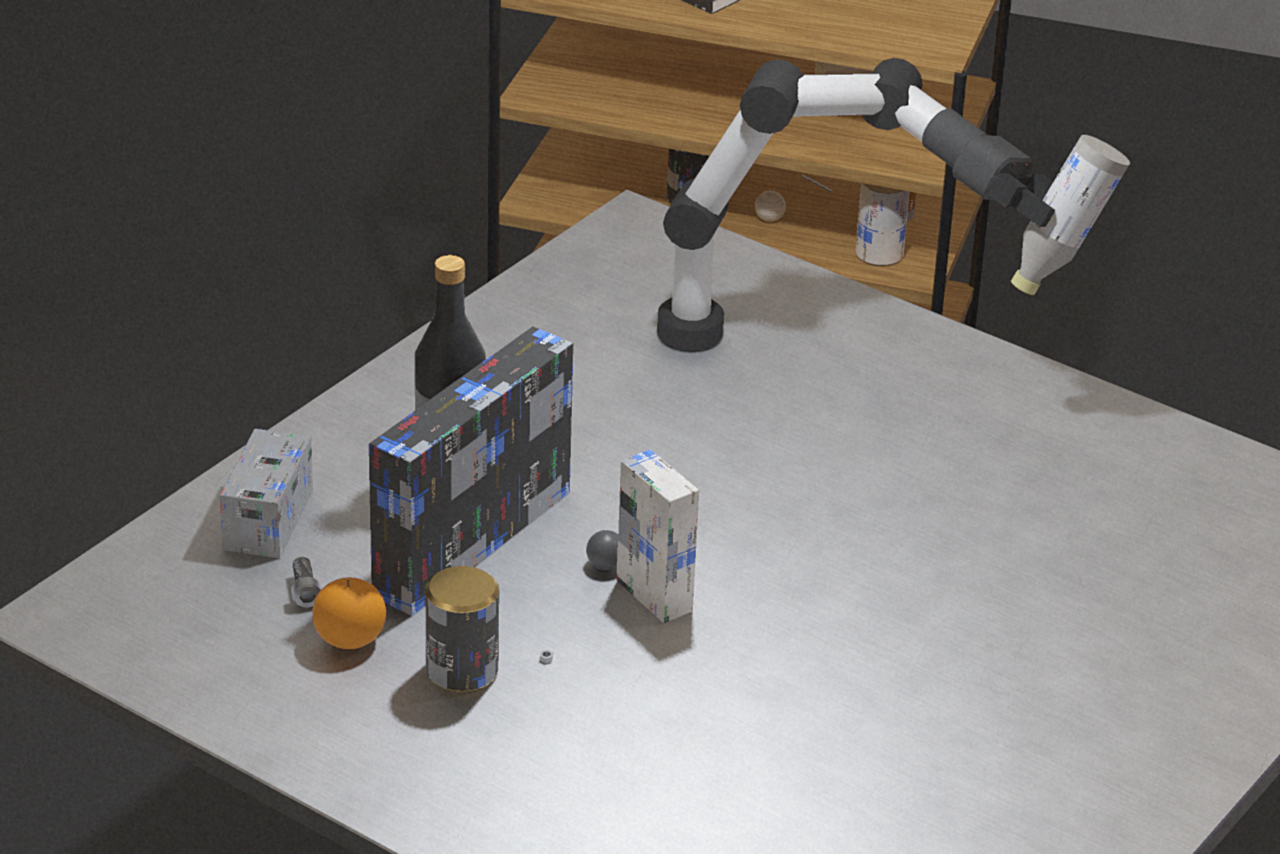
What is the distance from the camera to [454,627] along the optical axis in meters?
3.164

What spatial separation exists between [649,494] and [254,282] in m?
2.104

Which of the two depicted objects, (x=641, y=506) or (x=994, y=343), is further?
(x=994, y=343)

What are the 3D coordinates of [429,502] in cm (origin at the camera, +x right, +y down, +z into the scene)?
(-21.6, 7.7, 326.0)

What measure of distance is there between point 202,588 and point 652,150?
1.447m

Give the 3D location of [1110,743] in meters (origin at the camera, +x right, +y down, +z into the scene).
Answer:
(0.471, 0.317, 3.183)

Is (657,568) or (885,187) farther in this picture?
(885,187)

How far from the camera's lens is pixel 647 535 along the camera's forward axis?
3.288 meters

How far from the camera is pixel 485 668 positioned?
3205 millimetres

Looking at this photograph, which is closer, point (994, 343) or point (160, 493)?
point (994, 343)

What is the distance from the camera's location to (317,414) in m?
3.611

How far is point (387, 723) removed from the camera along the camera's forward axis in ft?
10.407

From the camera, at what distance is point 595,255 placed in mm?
3912

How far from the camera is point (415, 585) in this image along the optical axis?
3297 millimetres

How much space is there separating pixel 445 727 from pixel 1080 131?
2.879m

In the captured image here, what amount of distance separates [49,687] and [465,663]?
4.416ft

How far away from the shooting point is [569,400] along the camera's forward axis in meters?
3.428
